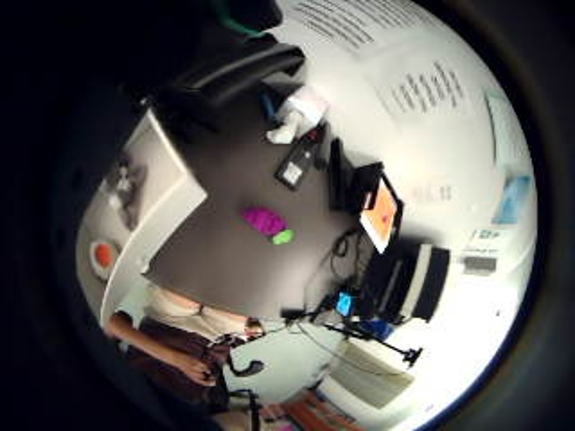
Give the depth of pixel (x=218, y=259) relative to the camera. Measure in cm. Digits only.
33
Give the depth of pixel (x=356, y=270) relative to the camera. Measure in cm. Digits only.
49
Give the depth of pixel (x=399, y=178) relative to the camera. Measure in cm. Digits only.
52
Give the depth of pixel (x=308, y=193) relative to the camera. Measure in cm. Digits only.
48
